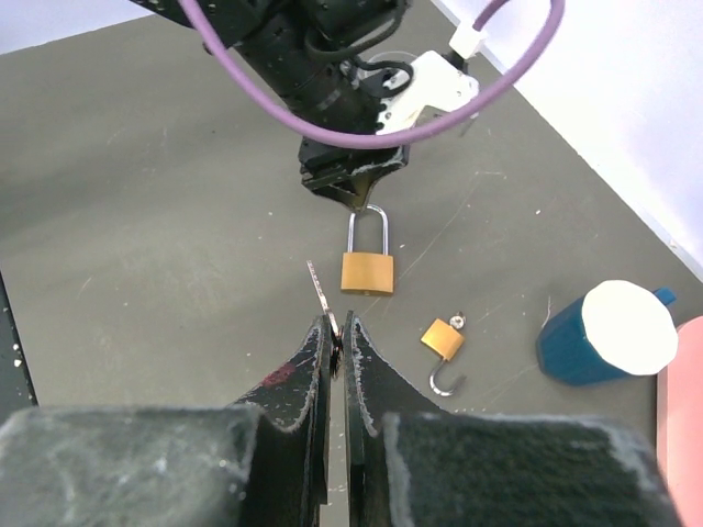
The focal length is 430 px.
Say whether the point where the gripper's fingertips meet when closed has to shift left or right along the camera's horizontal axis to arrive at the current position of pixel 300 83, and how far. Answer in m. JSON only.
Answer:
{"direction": "left", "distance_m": 0.033}

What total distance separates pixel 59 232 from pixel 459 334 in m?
0.457

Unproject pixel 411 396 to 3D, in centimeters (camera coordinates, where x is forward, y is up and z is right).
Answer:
(8.2, -2.5, 1.1)

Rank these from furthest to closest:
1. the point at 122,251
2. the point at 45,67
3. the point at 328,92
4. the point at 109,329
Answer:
the point at 45,67 → the point at 122,251 → the point at 109,329 → the point at 328,92

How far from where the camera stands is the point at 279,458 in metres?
0.040

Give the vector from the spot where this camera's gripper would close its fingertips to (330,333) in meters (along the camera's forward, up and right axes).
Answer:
(-0.022, 0.001, -0.003)

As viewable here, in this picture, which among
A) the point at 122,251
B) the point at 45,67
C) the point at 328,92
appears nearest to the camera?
the point at 328,92

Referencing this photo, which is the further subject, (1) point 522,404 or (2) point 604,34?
(2) point 604,34

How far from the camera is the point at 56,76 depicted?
58.1 centimetres

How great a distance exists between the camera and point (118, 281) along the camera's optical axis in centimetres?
46.1

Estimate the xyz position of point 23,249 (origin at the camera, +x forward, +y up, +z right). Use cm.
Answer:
(46.8, 1.9, -36.0)

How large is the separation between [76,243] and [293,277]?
0.807 ft

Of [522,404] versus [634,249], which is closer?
[522,404]

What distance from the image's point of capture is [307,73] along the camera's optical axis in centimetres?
30.0

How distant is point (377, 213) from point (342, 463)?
0.439 metres

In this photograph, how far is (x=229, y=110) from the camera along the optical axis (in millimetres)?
577

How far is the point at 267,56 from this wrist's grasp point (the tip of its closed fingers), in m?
0.217

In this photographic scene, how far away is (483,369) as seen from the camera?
1.481ft

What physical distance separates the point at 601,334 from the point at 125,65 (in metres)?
0.672

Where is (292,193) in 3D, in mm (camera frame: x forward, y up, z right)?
(527, 90, -72)

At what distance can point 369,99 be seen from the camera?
0.342 m

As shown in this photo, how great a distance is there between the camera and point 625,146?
568mm

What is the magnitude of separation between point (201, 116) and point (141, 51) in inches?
6.30

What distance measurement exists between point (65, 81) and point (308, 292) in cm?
45.3

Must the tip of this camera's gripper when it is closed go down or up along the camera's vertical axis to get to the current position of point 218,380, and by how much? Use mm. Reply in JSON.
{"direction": "down", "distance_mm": 92}

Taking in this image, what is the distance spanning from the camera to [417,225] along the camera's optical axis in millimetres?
522
